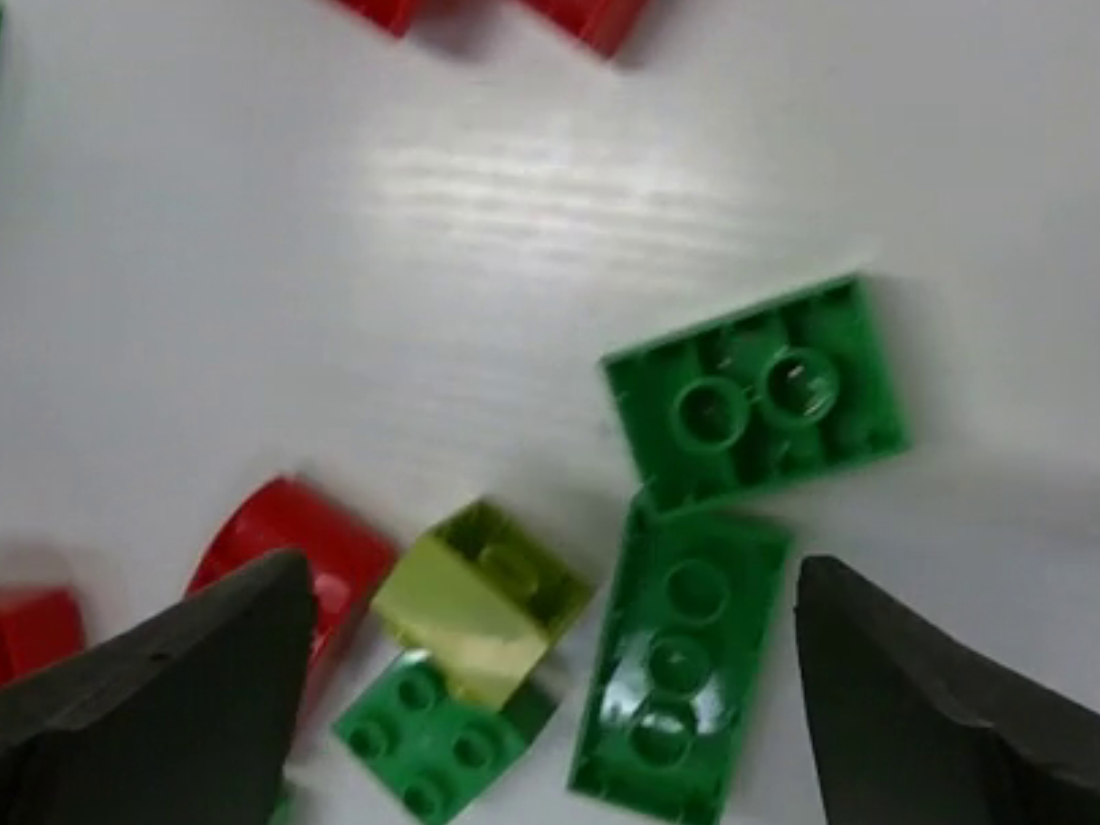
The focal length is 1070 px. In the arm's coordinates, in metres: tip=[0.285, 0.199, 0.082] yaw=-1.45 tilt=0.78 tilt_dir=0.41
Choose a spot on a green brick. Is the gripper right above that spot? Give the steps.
Green brick: at (764, 397)
Where the gripper would land: (644, 505)
Error right in the image ≈ 0.024 m
Error up in the image ≈ 0.022 m
Image right, in the arm's axes = (cos(yaw), sin(yaw)) = (cos(-1.45), sin(-1.45)) = (0.121, -0.993)
Image up, in the arm's axes = (-sin(yaw), cos(yaw)) = (0.993, 0.121)
Move = error right × image right + error up × image up = 0.024 × (0.121, -0.993) + 0.022 × (0.993, 0.121) = (0.025, -0.021) m
New position = tip + move = (0.285, 0.199) + (0.025, -0.021) = (0.310, 0.178) m
Length of the move = √(0.025² + (-0.021)²) = 0.033 m
Lined up (within 0.02 m)? 0.033 ≥ 0.02, so no
